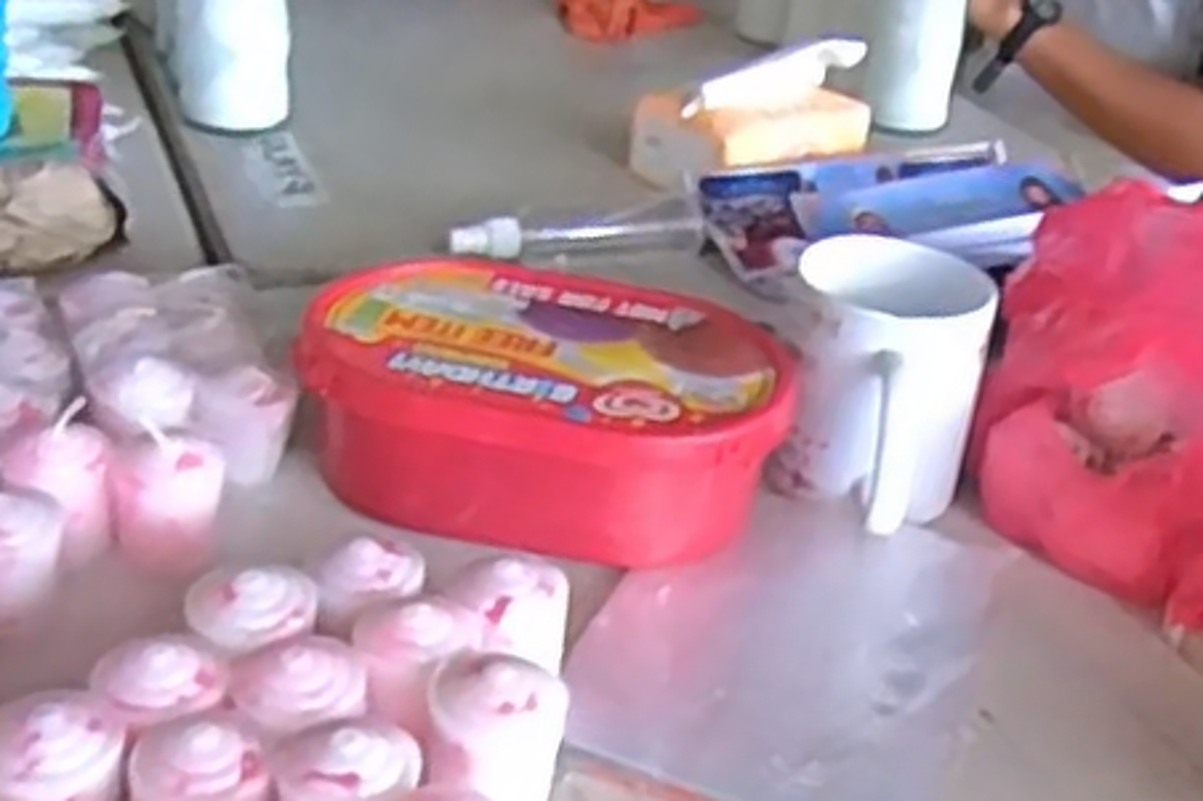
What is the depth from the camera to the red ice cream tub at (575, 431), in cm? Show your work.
Edge pixels: (294, 349), (784, 438)
Physical size parallel to the image plane ≈ 20.1 cm
Apparent size = √((784 - 294)² + (438 - 349)²) = 498 px
Focal length ≈ 1560 px
Distance = focal length · physical size / apparent size = 1560 · 20.1 / 498 = 63.0 cm
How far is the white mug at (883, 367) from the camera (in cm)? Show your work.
Edge pixels: (923, 245), (866, 531)
Physical size parallel to the image plane ≈ 11.7 cm
Apparent size = √((923 - 866)² + (531 - 245)²) = 292 px
Distance = focal length · physical size / apparent size = 1560 · 11.7 / 292 = 62.5 cm
